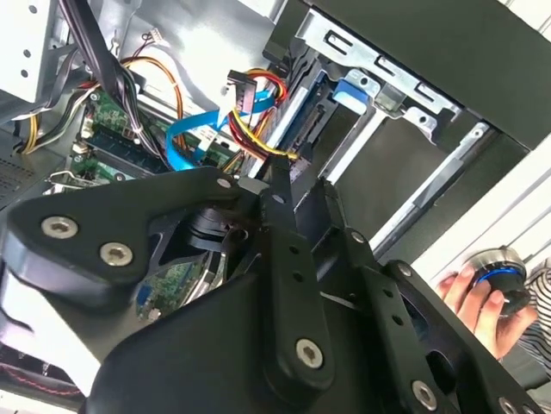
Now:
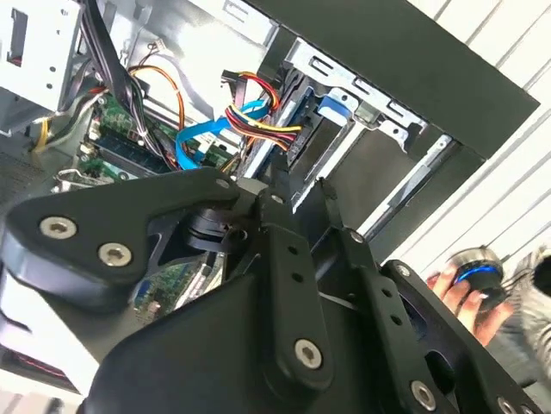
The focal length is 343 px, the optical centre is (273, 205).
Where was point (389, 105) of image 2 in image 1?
[417, 88]
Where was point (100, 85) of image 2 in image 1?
[91, 80]
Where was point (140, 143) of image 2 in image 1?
[136, 142]
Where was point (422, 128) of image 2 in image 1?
[455, 114]
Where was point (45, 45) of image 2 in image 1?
[16, 25]
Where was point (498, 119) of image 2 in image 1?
[546, 101]
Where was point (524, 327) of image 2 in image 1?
[541, 328]
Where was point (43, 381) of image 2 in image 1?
[37, 398]
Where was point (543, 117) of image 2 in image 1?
out of view
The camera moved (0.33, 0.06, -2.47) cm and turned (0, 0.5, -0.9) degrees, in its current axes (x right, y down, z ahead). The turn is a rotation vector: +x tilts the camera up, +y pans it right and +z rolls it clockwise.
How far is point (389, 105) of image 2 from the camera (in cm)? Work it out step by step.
In image 1: (417, 88)
Lens distortion: small
Corrected for the turn = (417, 88) rotated by (0, -0.5, 0.9) degrees = (415, 91)
Parallax in x = 415 - 389 = 26 px
Pixels from centre = 415 - 273 = 142 px
Depth = (focal length * move right - pixels from centre * move ahead) / parallax = (343 * 0.33 - 142 * (-2.47)) / 26 = (113.19 - (-350.74)) / 26 = 463.93 / 26 = 17.8 cm
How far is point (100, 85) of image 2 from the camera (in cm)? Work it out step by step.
In image 1: (91, 80)
Lens distortion: small
Corrected for the turn = (91, 80) rotated by (0, -0.5, 0.9) degrees = (89, 77)
Parallax in x = 89 - 100 = -11 px
Pixels from centre = 89 - 273 = -184 px
Depth = (focal length * move right - pixels from centre * move ahead) / parallax = (343 * 0.33 - (-184) * (-2.47)) / (-11) = (113.19 - 454.48) / (-11) = -341.29 / (-11) = 31.0 cm
